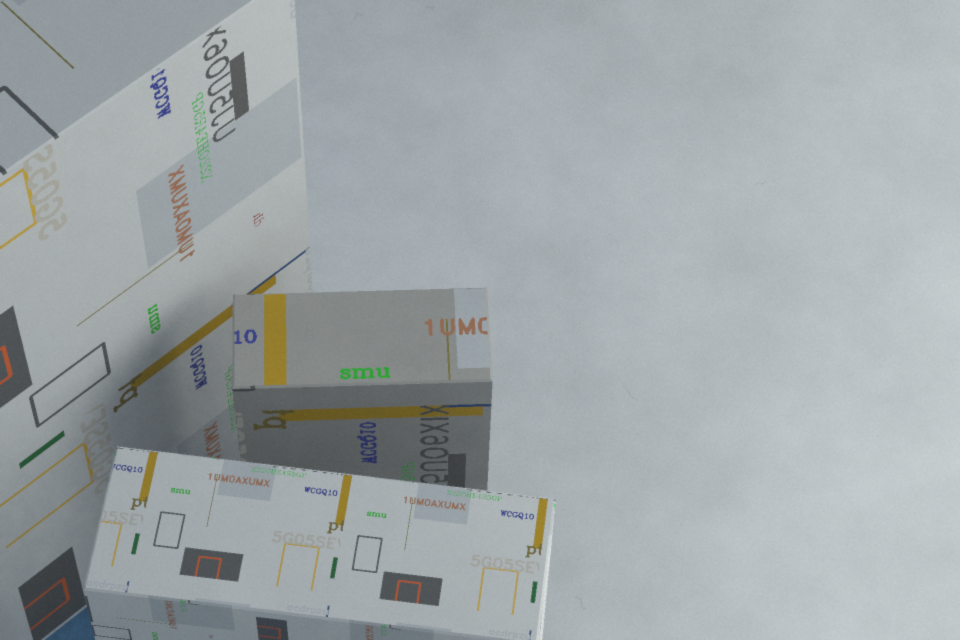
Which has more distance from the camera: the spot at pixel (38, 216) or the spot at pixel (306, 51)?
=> spot at pixel (306, 51)
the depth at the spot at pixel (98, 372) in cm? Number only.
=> 96.1
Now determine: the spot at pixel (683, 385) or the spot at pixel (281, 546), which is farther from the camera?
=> spot at pixel (683, 385)
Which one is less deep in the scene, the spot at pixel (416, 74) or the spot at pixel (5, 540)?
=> spot at pixel (5, 540)
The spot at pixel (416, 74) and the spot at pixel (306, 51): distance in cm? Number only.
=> 5.6
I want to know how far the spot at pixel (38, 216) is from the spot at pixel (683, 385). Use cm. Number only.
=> 38.4
